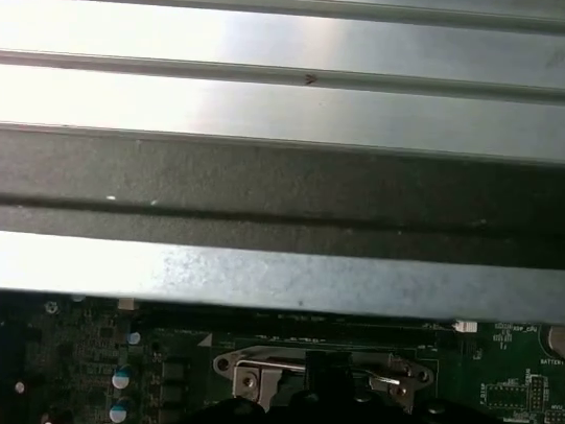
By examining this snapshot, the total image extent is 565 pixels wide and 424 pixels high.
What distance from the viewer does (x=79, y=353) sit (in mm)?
197

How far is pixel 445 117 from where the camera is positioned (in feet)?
0.721

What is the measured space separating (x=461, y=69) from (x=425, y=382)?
0.164 m

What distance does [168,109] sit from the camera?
0.226m

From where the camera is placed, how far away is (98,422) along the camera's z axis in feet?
0.642

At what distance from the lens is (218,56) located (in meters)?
0.227

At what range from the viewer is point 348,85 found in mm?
226

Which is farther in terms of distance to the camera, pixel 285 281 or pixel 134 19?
pixel 134 19

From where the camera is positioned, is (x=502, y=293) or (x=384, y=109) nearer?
(x=502, y=293)

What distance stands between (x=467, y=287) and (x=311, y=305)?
18 mm

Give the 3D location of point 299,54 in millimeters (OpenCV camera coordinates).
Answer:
(9, -86, 225)

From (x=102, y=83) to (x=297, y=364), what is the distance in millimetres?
178

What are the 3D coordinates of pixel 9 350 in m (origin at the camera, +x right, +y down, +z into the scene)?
(-0.127, 0.065, 0.198)

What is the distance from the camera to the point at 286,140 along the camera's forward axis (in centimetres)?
22.4

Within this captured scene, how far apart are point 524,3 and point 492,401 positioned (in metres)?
0.212

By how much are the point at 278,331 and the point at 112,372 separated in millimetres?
80

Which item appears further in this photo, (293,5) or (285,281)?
(293,5)

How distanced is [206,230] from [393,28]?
216 millimetres

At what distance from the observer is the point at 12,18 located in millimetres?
229

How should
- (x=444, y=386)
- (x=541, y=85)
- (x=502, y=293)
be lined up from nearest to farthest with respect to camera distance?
1. (x=502, y=293)
2. (x=444, y=386)
3. (x=541, y=85)

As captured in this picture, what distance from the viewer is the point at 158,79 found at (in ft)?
0.746

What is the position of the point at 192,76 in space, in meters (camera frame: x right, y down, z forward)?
(-0.049, -0.074, 0.227)

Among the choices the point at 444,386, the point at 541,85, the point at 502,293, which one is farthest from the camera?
the point at 541,85
